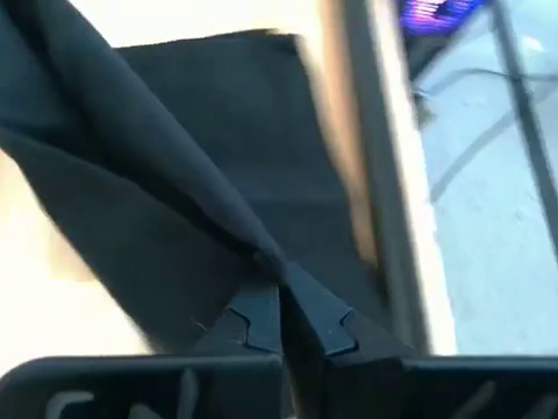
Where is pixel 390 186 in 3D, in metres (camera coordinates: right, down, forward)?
(0.066, -0.013, 0.234)

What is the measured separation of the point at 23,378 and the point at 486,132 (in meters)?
1.51

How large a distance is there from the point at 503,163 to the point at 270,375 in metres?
1.48

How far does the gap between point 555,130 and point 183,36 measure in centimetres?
153.5

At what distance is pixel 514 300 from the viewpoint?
1.18 m

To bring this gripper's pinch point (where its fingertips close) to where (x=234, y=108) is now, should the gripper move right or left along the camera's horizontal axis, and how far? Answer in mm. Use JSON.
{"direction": "left", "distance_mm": 29}

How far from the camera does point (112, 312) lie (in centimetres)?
19.6

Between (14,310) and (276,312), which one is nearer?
(276,312)

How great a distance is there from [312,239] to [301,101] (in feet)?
0.30

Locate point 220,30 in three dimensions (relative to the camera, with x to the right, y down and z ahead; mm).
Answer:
(-40, -121, 256)

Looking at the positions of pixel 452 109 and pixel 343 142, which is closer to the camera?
pixel 343 142

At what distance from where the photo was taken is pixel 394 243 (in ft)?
0.74

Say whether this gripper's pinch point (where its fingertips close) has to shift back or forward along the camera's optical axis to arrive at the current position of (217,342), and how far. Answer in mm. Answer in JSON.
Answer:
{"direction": "back", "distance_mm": 48}

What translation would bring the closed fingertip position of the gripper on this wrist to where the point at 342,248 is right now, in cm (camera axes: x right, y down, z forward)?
(3.5, 0.3, 11.4)

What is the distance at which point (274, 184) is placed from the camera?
0.23 m

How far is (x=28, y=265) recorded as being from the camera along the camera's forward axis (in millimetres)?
193

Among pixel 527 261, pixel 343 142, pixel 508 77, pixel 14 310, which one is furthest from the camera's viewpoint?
pixel 508 77

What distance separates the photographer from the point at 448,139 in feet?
4.23

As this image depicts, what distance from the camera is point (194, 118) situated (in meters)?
0.23

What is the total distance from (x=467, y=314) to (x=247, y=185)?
43.90 inches

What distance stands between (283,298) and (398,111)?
19.8cm

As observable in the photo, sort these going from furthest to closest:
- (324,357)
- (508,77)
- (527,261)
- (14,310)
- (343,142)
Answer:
(508,77) → (527,261) → (343,142) → (14,310) → (324,357)

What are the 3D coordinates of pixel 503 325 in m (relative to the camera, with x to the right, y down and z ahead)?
(0.651, 0.337, 1.148)

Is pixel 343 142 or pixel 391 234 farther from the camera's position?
pixel 343 142

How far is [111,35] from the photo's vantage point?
0.24 metres

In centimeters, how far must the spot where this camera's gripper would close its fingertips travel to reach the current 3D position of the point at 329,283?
11.0

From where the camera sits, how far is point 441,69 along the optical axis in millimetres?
1367
